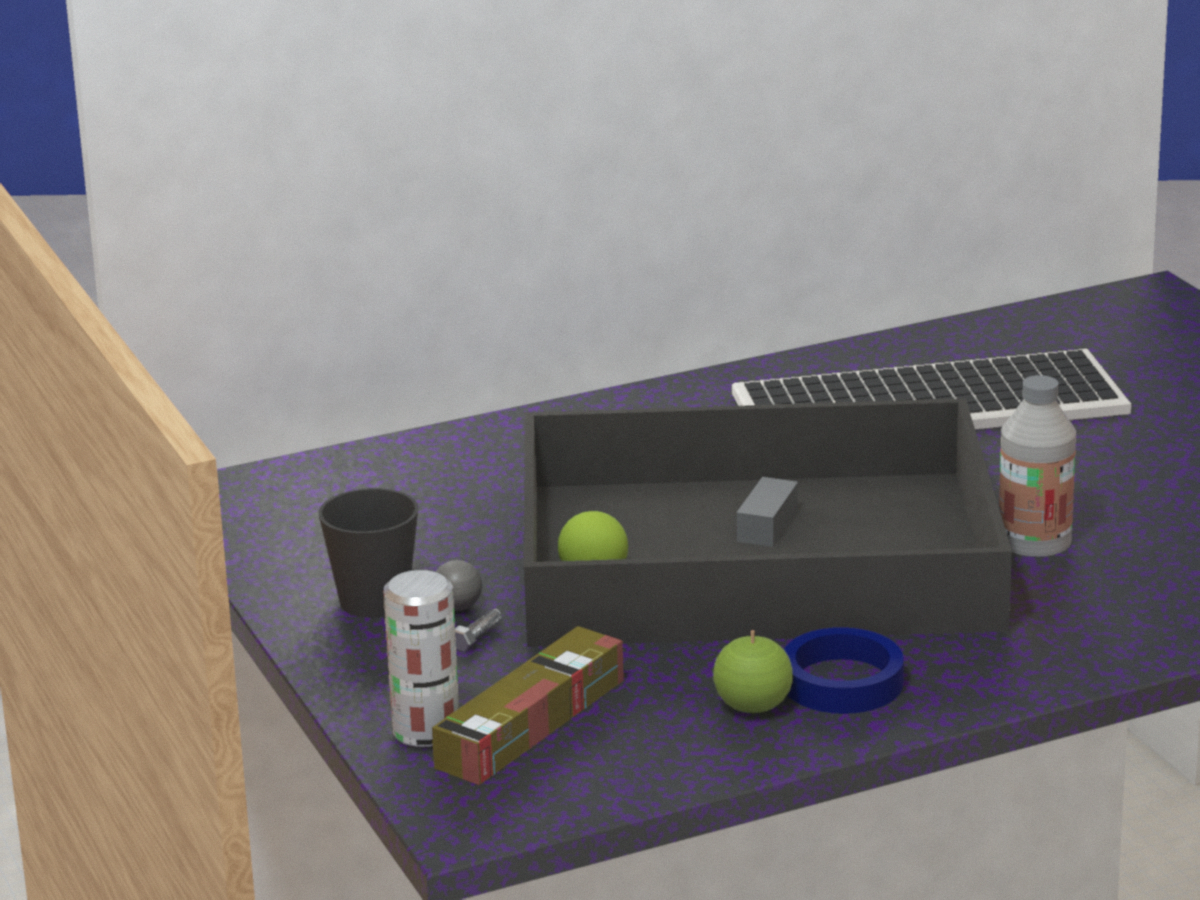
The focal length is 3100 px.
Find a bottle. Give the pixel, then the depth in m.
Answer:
[1037,472], 2.655 m

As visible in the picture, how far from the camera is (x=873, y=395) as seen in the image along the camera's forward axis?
2.961 m

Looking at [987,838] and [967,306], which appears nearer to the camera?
[967,306]

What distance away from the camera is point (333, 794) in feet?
10.306

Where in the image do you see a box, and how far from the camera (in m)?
[527,705], 2.408 m

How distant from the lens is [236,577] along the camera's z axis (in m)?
2.694

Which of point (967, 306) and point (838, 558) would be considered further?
point (967, 306)

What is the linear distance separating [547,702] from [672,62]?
0.796 meters

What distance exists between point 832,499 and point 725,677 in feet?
1.292

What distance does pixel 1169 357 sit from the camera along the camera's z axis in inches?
120.50

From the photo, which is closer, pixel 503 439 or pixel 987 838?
pixel 503 439

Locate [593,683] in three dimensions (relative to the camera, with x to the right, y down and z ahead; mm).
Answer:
(-5, 187, 2476)

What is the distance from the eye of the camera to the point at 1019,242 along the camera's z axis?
322.5cm

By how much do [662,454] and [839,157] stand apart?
442mm

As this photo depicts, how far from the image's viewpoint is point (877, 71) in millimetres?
3071

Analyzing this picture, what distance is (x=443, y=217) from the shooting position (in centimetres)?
293.5

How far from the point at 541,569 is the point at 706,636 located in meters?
0.150

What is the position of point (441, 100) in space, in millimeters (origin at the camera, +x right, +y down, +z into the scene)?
(-148, -325, 2886)

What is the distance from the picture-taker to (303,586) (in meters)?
2.675
